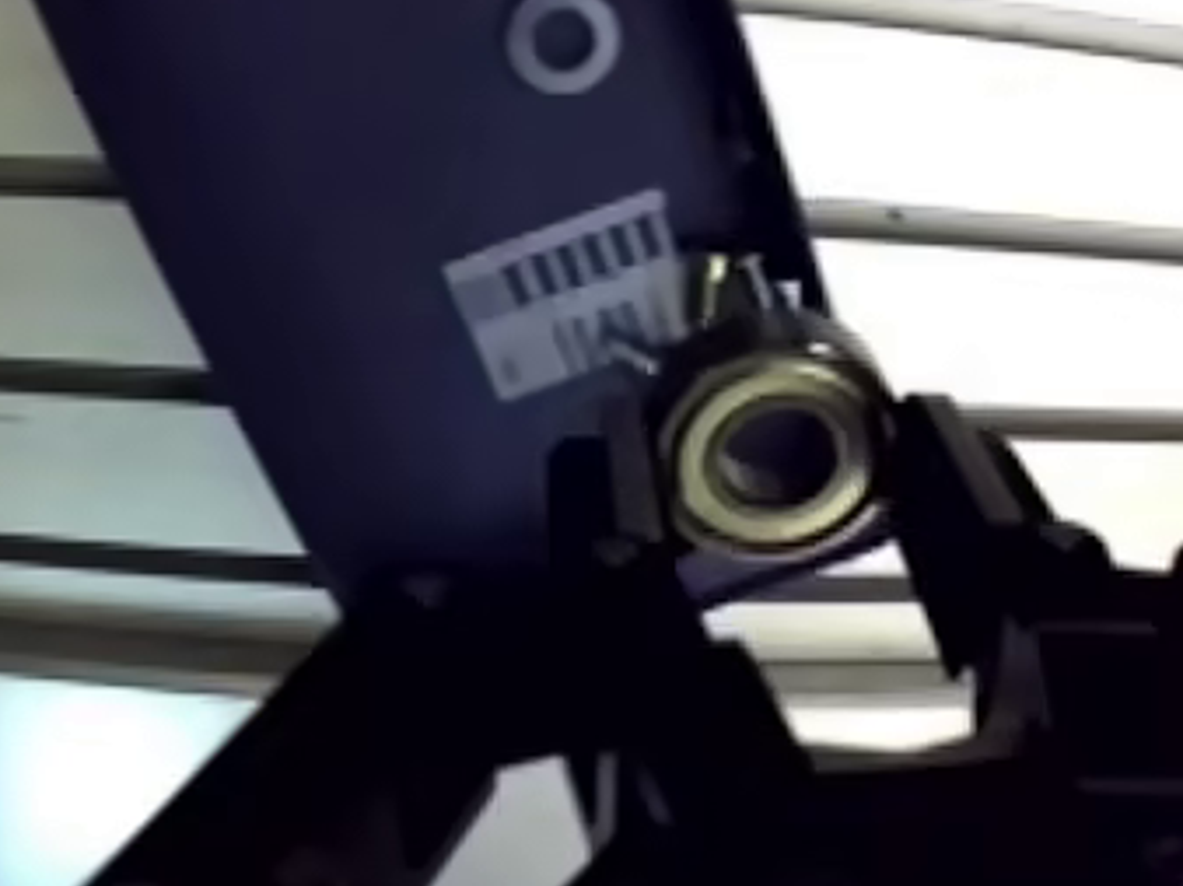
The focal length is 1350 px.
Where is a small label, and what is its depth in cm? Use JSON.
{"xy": [561, 292], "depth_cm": 29.7}
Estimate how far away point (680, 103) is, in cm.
28.2
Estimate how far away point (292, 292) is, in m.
0.294
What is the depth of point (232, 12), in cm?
27.0
